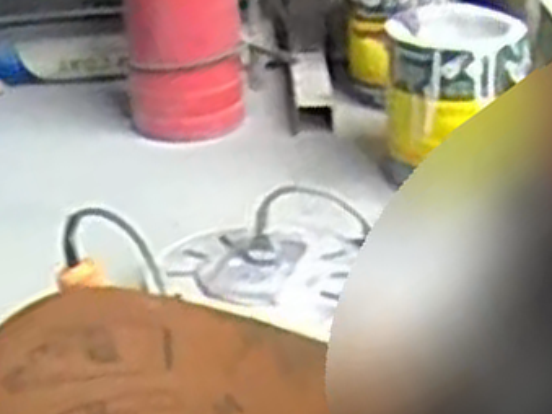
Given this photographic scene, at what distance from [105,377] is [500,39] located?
3.256ft

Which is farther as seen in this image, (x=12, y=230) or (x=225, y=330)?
(x=12, y=230)

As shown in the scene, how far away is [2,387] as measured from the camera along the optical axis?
555 mm

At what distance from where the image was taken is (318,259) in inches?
50.86

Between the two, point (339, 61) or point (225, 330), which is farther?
point (339, 61)

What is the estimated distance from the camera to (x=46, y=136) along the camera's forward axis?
1.66 metres

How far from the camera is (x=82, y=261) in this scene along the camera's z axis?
1.19 meters

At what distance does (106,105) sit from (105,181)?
266 mm

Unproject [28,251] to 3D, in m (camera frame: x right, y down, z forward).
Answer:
(-0.280, 0.051, 1.434)

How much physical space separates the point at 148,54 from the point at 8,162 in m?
0.25

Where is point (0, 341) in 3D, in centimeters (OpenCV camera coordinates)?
(-12.4, 6.1, 57.4)

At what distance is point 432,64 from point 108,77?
63.9cm

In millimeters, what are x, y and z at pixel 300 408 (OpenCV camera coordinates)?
(10, 82, 529)

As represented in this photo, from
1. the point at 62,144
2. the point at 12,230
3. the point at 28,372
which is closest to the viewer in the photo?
the point at 28,372

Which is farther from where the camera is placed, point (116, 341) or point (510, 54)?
point (510, 54)

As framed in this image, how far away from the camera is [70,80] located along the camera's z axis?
189.9 cm

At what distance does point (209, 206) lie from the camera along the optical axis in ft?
5.29

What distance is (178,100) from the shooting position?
66.95 inches

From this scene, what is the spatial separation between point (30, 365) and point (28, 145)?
1092 mm

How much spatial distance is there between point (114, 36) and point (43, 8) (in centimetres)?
12.2

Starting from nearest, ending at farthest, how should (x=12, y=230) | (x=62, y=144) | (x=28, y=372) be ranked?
(x=28, y=372) → (x=12, y=230) → (x=62, y=144)

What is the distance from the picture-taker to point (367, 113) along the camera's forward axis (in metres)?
1.72

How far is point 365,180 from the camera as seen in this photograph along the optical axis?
5.179ft
